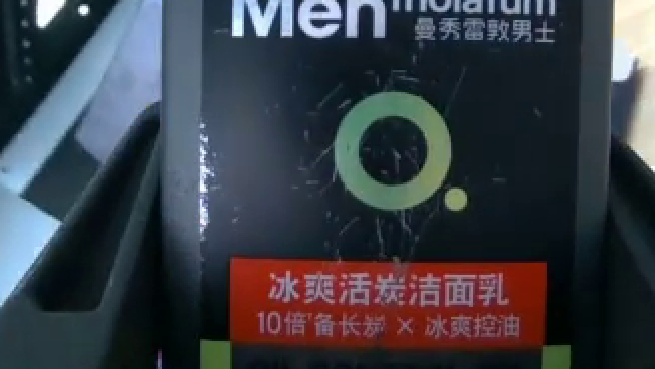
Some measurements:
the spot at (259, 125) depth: 9 centimetres
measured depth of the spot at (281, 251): 9 centimetres
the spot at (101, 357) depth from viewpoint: 8 centimetres
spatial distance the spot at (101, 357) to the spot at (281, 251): 3 centimetres
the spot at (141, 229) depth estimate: 9 centimetres
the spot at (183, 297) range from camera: 10 centimetres
